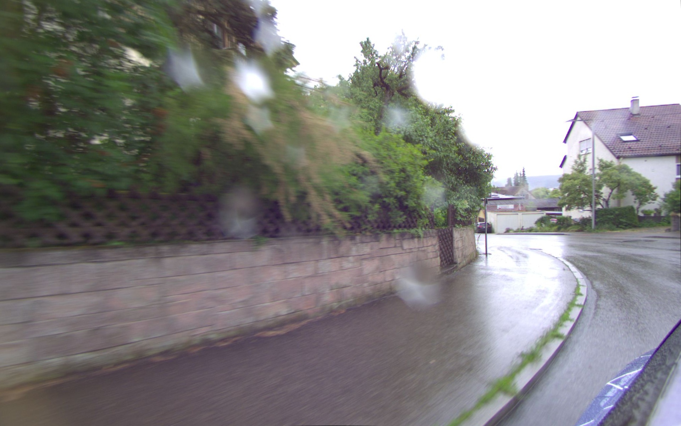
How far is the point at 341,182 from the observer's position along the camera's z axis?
5239 millimetres

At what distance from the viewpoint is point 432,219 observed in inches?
307

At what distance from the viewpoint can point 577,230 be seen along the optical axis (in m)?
27.1

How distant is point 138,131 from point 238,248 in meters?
1.58

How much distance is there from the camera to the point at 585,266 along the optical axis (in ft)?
32.2

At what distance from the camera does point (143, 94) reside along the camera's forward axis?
3.12m

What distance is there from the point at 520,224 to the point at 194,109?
4932cm

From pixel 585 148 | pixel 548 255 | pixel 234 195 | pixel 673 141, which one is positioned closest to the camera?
pixel 234 195

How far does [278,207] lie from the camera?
170 inches

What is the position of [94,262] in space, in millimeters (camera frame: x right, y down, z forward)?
(-2179, 463, 3182)

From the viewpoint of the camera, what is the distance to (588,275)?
8.58 meters

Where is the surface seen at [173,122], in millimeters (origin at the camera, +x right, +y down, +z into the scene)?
(-1466, -747, 3173)

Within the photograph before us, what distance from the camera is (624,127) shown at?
30.3 meters

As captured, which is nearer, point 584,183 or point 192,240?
point 192,240

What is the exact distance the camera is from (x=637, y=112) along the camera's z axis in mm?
31811

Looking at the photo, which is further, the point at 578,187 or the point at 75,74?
the point at 578,187

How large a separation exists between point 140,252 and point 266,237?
1.39m

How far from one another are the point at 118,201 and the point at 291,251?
2.02 meters

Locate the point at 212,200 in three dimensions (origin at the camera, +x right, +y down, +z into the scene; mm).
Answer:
(-1427, -98, 4086)

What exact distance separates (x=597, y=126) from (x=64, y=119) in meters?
38.6

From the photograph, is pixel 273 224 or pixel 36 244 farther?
pixel 273 224

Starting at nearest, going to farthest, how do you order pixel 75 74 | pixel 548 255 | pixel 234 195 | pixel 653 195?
1. pixel 75 74
2. pixel 234 195
3. pixel 548 255
4. pixel 653 195

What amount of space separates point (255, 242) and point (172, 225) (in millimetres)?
952
